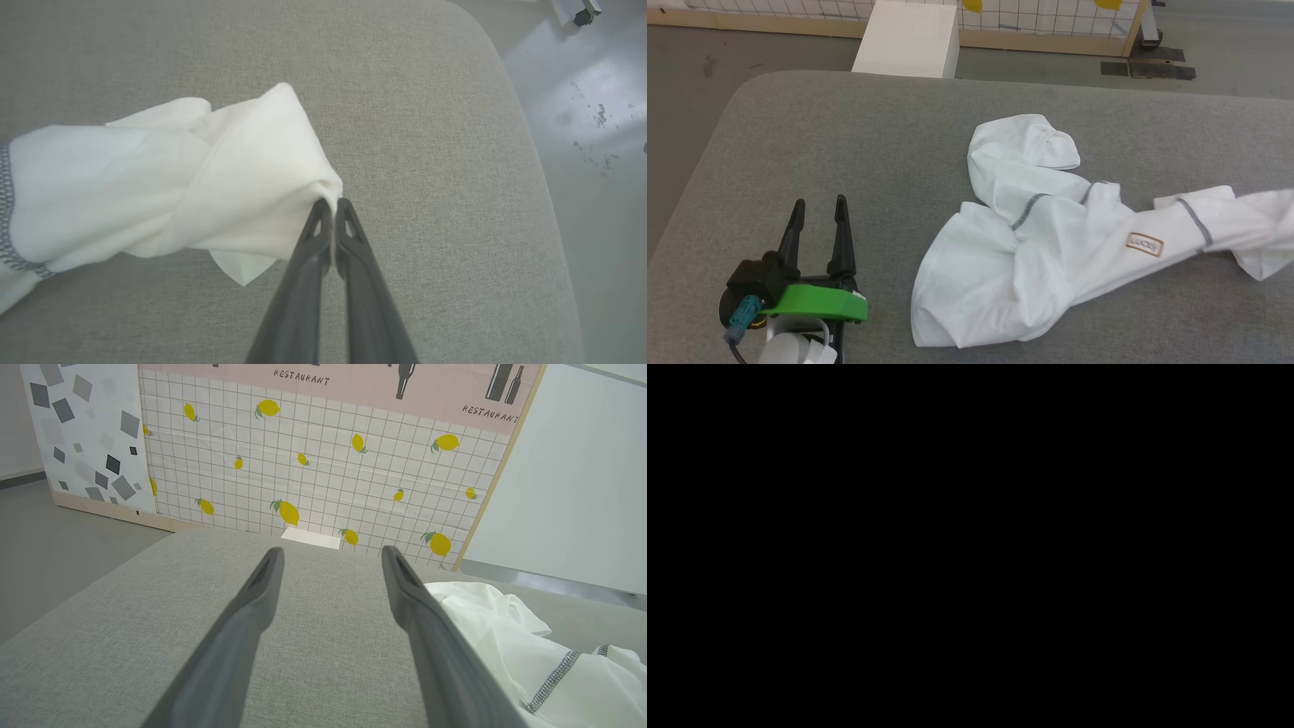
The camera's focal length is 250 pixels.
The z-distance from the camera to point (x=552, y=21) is 83.8 centimeters.
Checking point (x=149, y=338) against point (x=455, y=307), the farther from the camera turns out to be point (x=455, y=307).
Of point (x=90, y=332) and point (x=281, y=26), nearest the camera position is point (x=90, y=332).
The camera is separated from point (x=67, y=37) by 18.7 centimeters.
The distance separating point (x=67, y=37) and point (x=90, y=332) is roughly 22.3 centimeters.
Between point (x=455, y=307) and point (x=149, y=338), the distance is 20.9 centimeters.
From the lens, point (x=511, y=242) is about 21.2 centimeters away.
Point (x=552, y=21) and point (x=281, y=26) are 112.7 centimeters apart.
